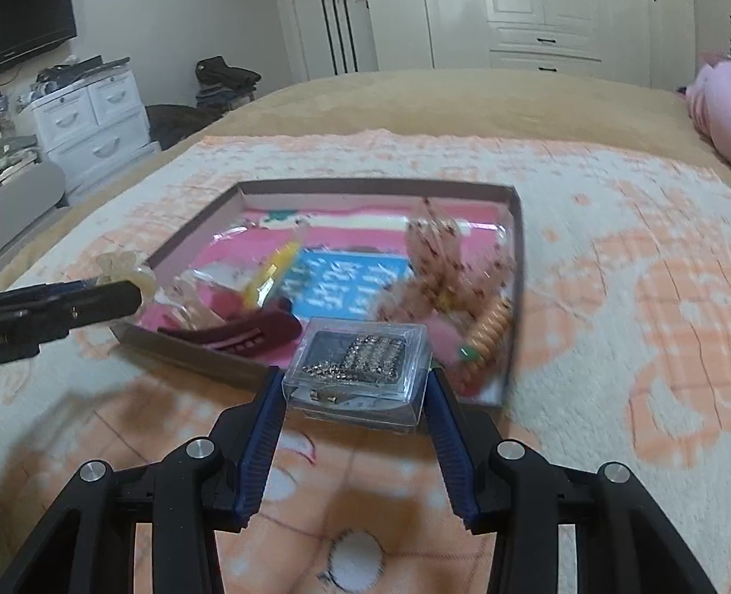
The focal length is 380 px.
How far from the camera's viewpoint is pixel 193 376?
234 mm

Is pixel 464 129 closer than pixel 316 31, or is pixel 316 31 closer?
pixel 464 129

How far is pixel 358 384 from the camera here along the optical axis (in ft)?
0.363

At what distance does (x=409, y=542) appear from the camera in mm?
140

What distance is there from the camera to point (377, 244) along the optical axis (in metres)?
0.326

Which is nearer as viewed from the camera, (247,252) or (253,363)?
(253,363)

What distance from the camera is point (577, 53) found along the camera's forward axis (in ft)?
5.818

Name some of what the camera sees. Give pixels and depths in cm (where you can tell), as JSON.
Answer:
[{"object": "small clear plastic case", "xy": [359, 372]}, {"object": "orange spiral hair tie", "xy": [490, 333]}, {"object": "dark red hair clip", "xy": [249, 333], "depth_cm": 23.2}, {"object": "box", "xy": [517, 275], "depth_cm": 22.1}, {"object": "sheer dotted bow", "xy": [438, 251], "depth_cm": 21.2}]

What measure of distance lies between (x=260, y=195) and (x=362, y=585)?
38.4 centimetres

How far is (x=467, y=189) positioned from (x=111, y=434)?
13.67 inches

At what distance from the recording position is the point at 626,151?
0.466 metres

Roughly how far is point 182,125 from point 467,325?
177.3 cm

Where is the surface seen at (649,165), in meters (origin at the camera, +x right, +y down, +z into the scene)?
(0.427, -0.191, 0.415)

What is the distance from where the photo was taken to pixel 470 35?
1.958m

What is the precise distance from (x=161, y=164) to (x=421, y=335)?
0.807 metres

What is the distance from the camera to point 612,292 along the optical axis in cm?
23.5

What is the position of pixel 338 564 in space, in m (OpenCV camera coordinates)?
(-0.011, 0.119, 0.135)

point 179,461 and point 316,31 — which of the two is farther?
point 316,31
